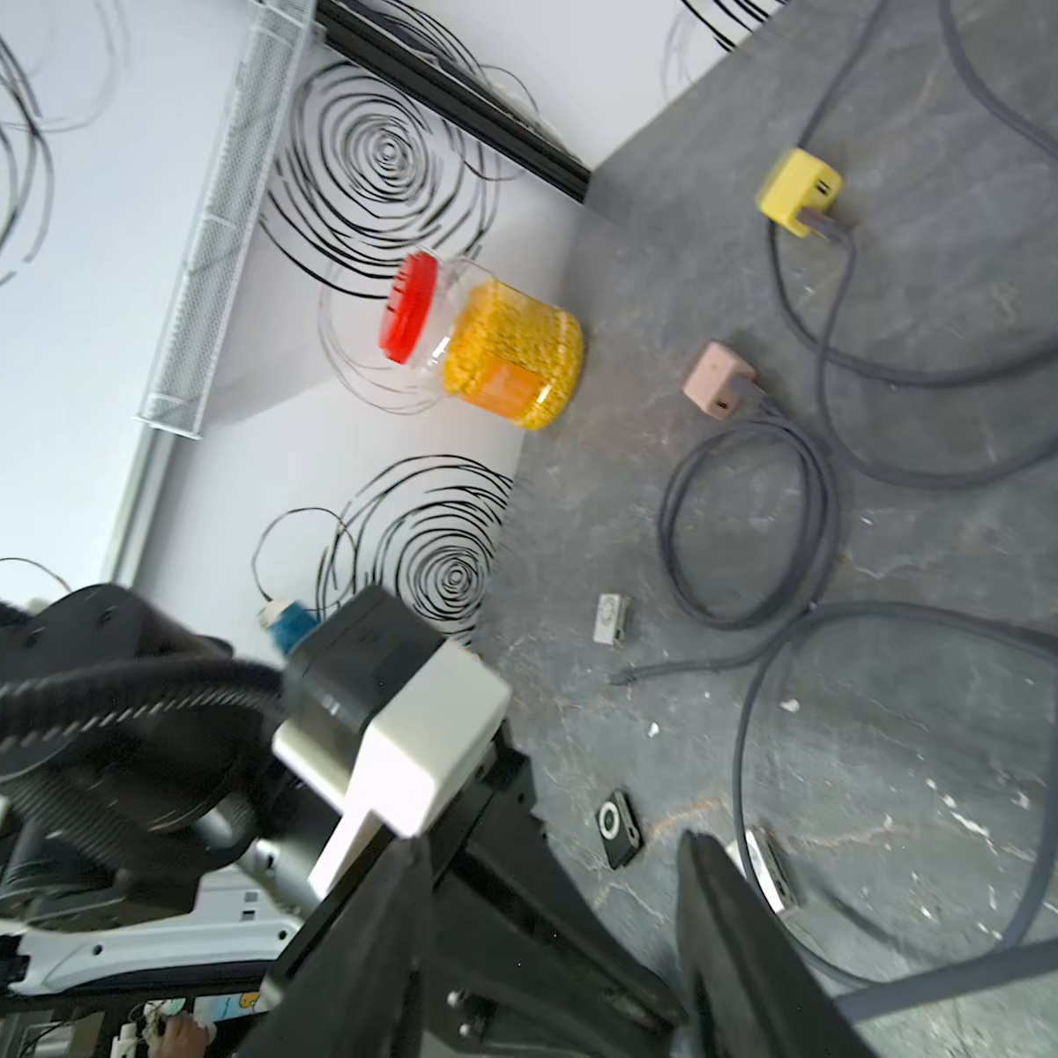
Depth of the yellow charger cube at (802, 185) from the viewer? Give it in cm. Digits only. 39.3
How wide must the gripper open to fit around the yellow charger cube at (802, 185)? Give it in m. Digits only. 0.046
